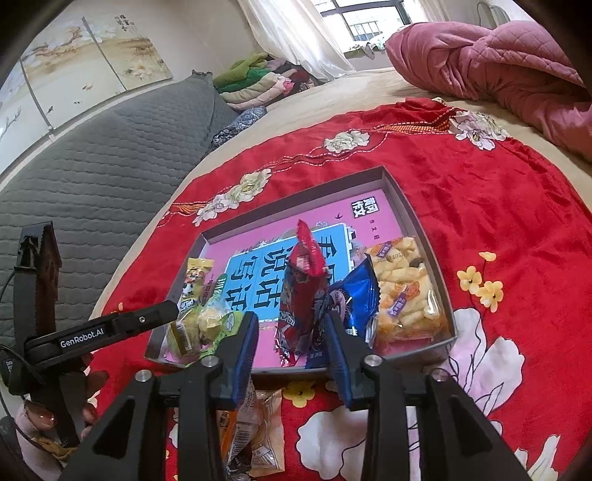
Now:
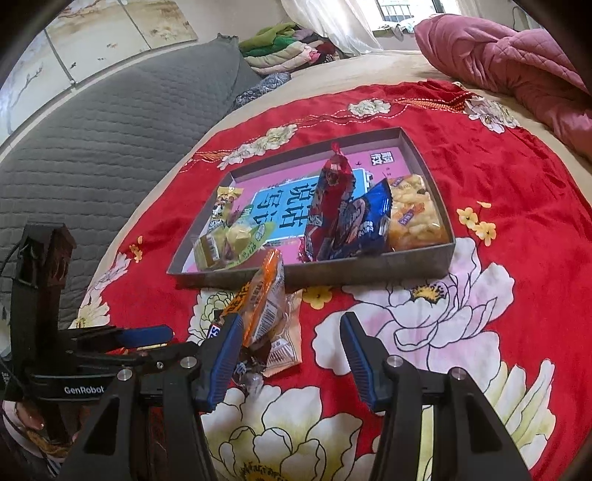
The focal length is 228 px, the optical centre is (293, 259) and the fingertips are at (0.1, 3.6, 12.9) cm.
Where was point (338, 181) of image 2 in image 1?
[308, 278]
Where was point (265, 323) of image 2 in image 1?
[239, 443]
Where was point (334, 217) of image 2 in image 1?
[309, 316]
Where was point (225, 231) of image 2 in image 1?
[197, 312]
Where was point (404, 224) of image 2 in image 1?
[395, 315]
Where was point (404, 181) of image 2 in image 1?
[393, 249]
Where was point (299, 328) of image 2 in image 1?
[282, 429]
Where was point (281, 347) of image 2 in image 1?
[262, 456]
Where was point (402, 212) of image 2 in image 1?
[391, 297]
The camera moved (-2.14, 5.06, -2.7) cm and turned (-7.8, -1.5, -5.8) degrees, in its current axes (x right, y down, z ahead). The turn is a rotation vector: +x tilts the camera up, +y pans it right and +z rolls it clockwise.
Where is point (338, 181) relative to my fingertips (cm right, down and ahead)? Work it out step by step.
Same point in image 1: (308, 278)
Lens distortion: small
Corrected for the turn = (308, 278) rotated by (7.8, 1.5, 5.8) degrees = (314, 249)
Disparity in y = 249 − 181 = 68 px
Pixels from centre = 249 − 259 = -10 px
Depth = (focal length × move down − pixels from centre × move ahead) ÷ disparity = (228 × 5.06 − (-10) × (-2.7)) ÷ 68 = (1153.68 − 27) ÷ 68 = 1126.68 ÷ 68 = 16.6 cm
Right of the camera ≈ 3.5 cm
Down from the camera ≈ -6.0 cm
From the fingertips = (right, down, depth) − fingertips = (3.5, -6.0, 16.6) − (0.1, 3.6, 12.9) = (3.4, -9.6, 3.7) cm
Would closing now pinch that exact spot? no
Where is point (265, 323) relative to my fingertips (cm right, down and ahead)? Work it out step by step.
Same point in image 1: (239, 443)
Lens distortion: too large to triangulate
Depth by eye ≈ 14.3 cm
Right of the camera ≈ -1.8 cm
Down from the camera ≈ 4.2 cm
From the fingertips = (right, down, depth) − fingertips = (-1.8, 4.2, 14.3) − (0.1, 3.6, 12.9) = (-1.9, 0.6, 1.4) cm
Would closing now pinch that exact spot? maybe
